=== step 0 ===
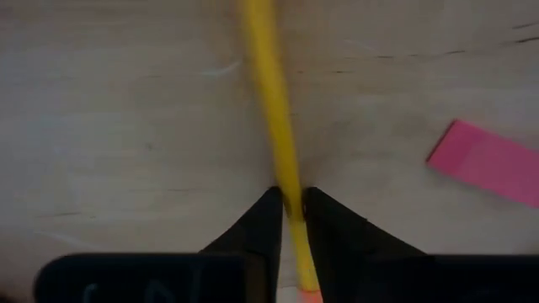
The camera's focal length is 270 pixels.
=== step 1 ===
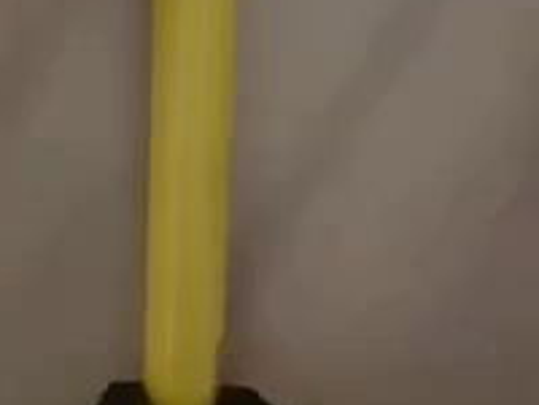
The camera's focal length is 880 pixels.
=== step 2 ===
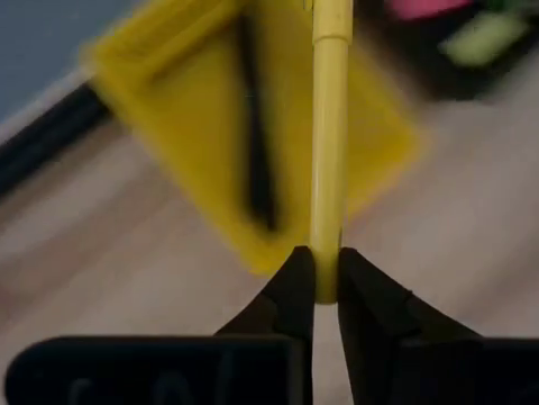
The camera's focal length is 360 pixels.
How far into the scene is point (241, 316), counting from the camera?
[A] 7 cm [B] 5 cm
A
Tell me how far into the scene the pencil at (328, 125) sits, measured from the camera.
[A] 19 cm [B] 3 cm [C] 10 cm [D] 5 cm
C
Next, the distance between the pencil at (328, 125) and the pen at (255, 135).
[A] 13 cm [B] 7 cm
A
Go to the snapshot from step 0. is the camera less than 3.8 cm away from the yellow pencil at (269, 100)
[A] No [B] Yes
A
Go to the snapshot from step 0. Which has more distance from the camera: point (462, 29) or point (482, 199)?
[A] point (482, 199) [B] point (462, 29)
A
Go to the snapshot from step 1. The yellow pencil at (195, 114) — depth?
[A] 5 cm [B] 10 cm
B
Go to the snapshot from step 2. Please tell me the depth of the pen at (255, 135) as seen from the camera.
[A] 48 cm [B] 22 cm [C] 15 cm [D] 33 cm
B
